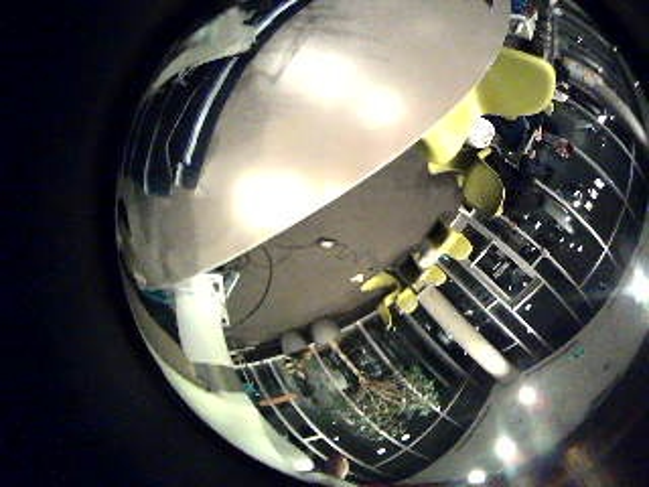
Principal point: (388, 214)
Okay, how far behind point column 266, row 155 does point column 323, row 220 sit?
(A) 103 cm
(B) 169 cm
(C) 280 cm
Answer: (A) 103 cm
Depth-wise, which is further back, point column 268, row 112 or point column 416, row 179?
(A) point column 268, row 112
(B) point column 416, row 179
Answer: (B) point column 416, row 179
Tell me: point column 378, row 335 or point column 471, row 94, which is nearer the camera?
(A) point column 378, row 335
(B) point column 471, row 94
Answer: (B) point column 471, row 94
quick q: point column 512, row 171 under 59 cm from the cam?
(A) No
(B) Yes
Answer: (A) No
